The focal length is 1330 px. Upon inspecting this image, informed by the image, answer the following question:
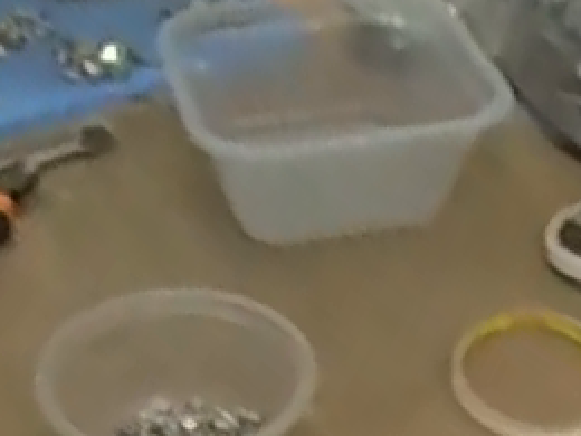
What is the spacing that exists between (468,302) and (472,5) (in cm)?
26.7

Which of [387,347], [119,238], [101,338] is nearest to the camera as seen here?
[101,338]

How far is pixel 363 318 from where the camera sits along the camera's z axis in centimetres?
66.8

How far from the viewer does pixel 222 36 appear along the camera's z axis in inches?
30.52

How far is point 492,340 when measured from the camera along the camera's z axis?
2.129 ft

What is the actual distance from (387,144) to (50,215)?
196mm

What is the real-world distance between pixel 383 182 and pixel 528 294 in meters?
0.098

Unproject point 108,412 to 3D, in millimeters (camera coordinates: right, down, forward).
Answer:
(-81, 86, 586)

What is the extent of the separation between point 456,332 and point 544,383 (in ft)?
0.198

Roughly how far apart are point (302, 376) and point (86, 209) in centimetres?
23.6

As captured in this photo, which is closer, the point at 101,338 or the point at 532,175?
the point at 101,338

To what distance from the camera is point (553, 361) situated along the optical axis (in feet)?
2.084

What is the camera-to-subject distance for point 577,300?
669 millimetres

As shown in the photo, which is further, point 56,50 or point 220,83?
point 56,50

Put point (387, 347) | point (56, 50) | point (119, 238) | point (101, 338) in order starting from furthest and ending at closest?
point (56, 50) → point (119, 238) → point (387, 347) → point (101, 338)

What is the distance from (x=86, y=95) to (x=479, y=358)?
1.124ft

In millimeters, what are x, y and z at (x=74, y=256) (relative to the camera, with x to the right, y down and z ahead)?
(-118, 21, 723)

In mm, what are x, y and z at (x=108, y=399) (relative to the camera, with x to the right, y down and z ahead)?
(-81, 80, 585)

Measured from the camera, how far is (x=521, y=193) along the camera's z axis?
0.762m

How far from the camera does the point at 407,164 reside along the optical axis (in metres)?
0.687

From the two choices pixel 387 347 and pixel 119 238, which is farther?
pixel 119 238

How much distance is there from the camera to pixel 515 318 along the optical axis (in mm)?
663

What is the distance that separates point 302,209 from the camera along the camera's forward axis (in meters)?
0.682
